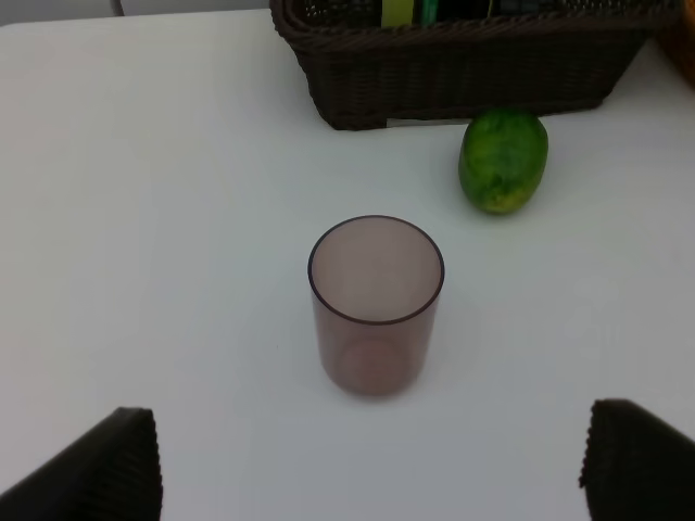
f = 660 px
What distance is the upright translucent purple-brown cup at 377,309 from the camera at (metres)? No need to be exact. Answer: 0.39 m
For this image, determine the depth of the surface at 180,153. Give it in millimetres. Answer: 533 mm
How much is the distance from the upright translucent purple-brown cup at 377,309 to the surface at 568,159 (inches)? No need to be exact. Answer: 9 in
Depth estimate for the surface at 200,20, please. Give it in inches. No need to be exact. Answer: 25 in
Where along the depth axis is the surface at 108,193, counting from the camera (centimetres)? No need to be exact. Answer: 51 cm
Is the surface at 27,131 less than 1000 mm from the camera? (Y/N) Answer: Y
